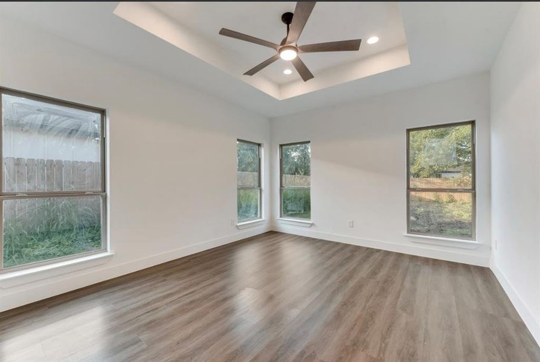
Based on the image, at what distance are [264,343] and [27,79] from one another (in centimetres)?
337

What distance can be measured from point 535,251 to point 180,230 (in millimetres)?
3981

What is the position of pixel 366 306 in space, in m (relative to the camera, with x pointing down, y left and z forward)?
(1.24, -0.96, 2.39)

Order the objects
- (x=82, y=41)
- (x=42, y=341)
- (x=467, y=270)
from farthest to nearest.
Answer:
(x=467, y=270)
(x=82, y=41)
(x=42, y=341)

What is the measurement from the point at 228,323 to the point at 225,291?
0.56 m

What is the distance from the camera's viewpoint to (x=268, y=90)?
13.9ft

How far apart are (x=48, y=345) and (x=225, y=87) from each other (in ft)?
11.8

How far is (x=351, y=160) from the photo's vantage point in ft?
14.9

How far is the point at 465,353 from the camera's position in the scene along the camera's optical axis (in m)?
1.80

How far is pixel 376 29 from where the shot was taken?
293 cm

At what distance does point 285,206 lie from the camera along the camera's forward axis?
5.59 m

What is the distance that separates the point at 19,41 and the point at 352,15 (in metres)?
3.43

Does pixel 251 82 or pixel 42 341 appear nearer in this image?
pixel 42 341

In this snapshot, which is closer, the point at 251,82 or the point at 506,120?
the point at 506,120

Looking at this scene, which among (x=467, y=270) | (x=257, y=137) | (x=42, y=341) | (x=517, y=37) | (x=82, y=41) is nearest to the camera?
(x=42, y=341)

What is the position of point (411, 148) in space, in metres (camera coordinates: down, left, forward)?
(-0.53, -2.34, 4.00)

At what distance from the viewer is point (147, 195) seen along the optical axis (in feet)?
11.0

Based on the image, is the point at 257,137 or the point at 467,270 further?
the point at 257,137

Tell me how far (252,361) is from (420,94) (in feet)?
13.9

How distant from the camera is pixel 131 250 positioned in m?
3.19

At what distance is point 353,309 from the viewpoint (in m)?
2.33

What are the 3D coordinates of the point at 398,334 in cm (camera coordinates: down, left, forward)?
(126, -106, 198)

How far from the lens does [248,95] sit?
4.23m
